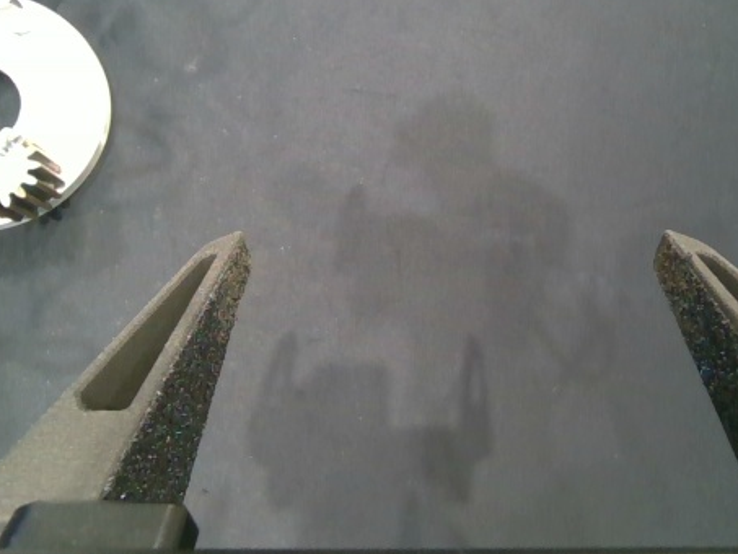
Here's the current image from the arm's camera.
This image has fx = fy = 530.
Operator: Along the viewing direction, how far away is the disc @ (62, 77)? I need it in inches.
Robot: 11.8 in.
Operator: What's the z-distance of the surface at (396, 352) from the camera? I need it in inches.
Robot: 11.7 in.
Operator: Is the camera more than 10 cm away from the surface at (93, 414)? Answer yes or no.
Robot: No.
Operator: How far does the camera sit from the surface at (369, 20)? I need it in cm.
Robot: 32.5 cm.
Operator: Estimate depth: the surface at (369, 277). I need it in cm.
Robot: 30.2 cm.
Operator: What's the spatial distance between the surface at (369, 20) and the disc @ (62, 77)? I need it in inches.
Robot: 7.0 in.
